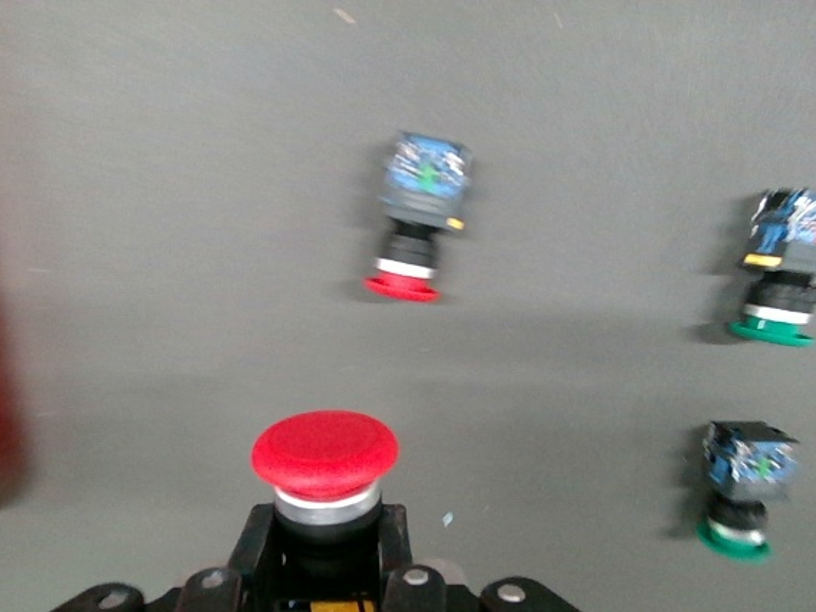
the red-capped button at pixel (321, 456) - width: 3.6 centimeters
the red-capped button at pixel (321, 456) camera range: 13.6 centimeters
